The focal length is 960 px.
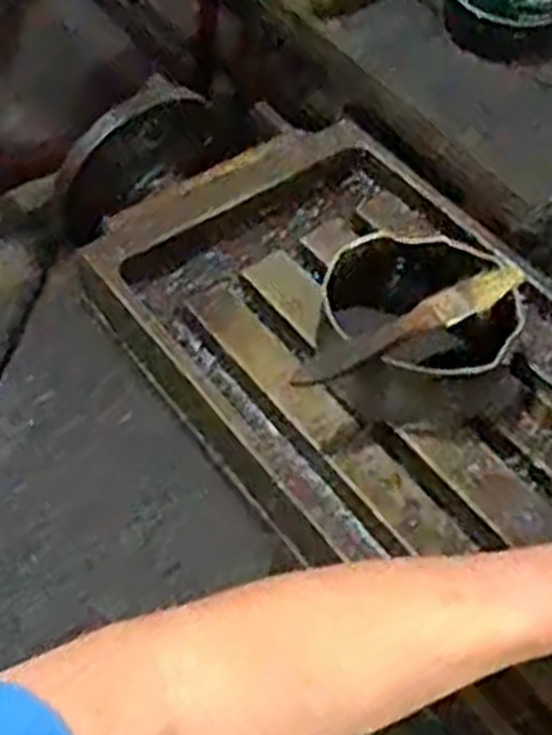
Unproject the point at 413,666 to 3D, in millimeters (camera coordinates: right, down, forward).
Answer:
(50, 109, 383)

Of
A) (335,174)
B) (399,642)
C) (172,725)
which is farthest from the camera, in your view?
(335,174)

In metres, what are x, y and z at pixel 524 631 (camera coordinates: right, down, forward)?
(0.097, 0.102, 0.409)

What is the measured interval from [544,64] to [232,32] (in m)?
0.66

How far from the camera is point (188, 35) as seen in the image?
1.90 metres

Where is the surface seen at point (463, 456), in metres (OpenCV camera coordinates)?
(0.104, 0.048, 0.560)

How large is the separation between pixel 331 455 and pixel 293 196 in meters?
0.22

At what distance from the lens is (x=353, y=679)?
1.217ft

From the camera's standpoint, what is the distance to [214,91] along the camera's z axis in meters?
1.97

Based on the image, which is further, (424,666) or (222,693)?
(424,666)

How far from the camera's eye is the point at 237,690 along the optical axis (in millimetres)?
344

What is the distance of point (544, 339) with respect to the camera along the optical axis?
1.853 feet

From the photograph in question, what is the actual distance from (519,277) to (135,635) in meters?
0.32

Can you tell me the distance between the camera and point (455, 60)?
1.49 meters

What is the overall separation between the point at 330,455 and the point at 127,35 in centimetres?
155.8

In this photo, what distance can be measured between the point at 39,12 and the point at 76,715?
176.9cm

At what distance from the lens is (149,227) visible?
2.053ft

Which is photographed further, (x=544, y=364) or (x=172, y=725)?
(x=544, y=364)

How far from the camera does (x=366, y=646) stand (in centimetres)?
37.3

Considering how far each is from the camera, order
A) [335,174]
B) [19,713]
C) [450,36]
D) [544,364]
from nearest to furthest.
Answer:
[19,713], [544,364], [335,174], [450,36]

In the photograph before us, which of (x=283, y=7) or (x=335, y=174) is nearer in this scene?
(x=335, y=174)

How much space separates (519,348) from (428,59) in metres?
1.07

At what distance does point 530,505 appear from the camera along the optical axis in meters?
0.56
